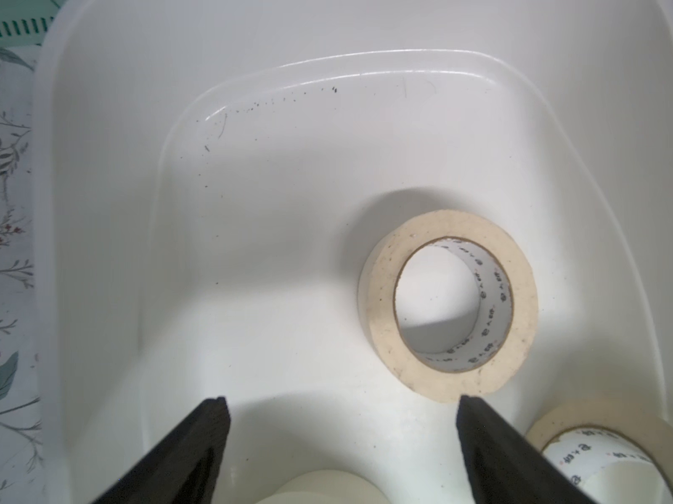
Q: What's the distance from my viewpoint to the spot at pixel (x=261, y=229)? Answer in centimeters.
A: 21.5 centimeters
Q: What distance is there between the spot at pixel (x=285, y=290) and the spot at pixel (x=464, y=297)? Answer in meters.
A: 0.136 meters
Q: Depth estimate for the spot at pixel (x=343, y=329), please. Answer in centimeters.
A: 21.2 centimeters
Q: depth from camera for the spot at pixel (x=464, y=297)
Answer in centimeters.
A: 21.6 centimeters
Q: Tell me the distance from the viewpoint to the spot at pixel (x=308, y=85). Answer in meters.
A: 0.223 meters
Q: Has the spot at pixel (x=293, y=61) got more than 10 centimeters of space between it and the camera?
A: yes
